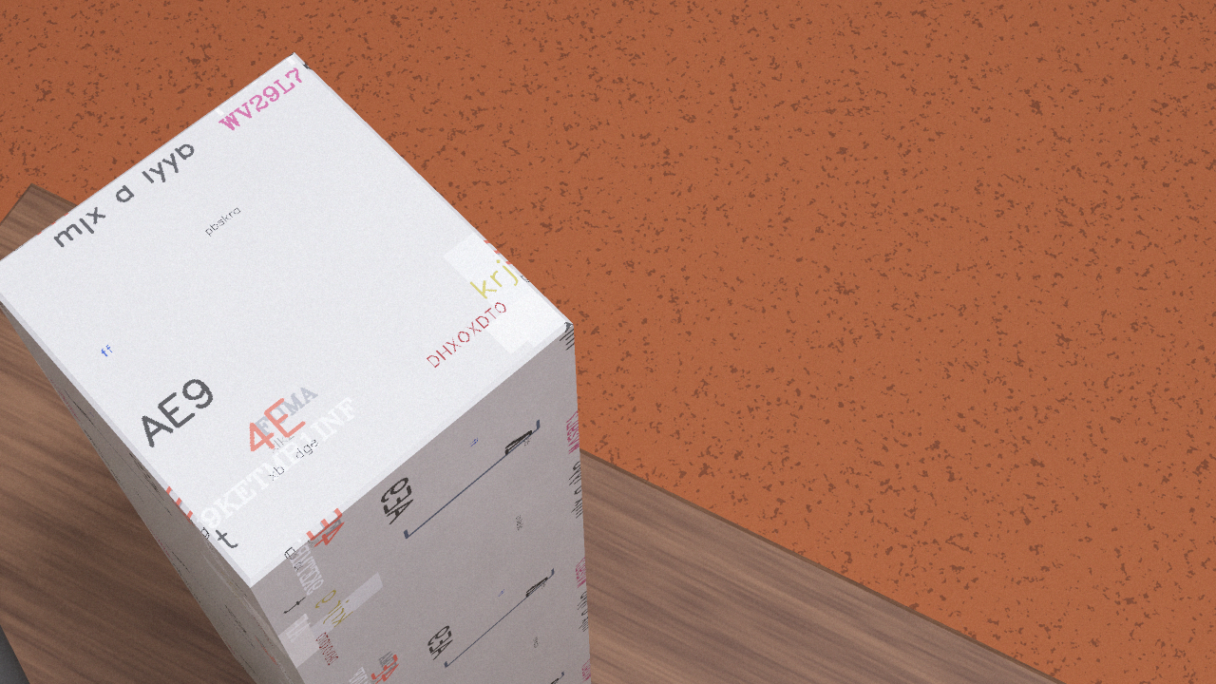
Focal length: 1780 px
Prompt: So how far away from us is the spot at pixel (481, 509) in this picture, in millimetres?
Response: 307 mm

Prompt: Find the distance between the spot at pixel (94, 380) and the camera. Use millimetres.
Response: 273 mm

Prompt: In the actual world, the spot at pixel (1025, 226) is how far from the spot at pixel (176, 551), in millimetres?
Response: 1284 mm

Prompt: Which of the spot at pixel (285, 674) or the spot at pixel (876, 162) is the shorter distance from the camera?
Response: the spot at pixel (285, 674)

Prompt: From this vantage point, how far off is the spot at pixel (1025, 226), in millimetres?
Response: 1548 mm

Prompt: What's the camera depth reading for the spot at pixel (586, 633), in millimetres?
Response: 420 mm

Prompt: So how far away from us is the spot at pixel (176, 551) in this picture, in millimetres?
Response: 354 mm

